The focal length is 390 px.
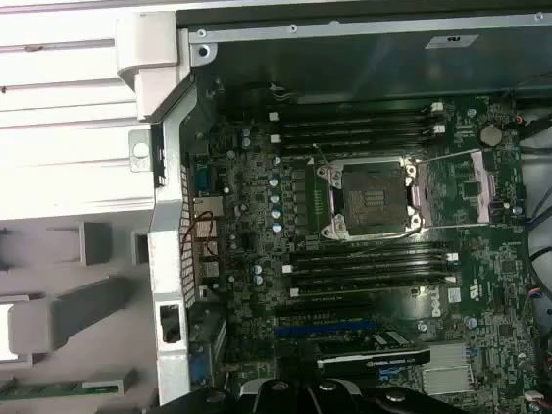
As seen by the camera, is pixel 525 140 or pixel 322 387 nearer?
pixel 322 387

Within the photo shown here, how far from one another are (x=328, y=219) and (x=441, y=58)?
15.9cm

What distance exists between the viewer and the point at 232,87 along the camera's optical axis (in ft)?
1.007

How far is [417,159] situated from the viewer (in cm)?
36.3

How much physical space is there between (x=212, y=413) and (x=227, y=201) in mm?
267

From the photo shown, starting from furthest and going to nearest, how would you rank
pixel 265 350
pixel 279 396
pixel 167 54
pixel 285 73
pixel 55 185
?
pixel 55 185 > pixel 265 350 > pixel 285 73 > pixel 167 54 > pixel 279 396

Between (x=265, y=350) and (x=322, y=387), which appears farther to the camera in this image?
(x=265, y=350)

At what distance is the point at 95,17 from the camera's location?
378 millimetres

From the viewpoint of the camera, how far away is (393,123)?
364 millimetres

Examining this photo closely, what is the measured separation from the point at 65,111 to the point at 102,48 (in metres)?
0.071

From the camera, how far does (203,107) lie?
267 mm

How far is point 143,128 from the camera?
374mm

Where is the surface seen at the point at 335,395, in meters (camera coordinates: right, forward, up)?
(0.017, 0.109, -0.054)

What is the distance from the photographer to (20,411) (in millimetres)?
351

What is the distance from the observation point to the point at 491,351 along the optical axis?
0.358 meters

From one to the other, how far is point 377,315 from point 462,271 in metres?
0.090

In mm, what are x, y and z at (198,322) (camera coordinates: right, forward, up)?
(-57, 282, -84)
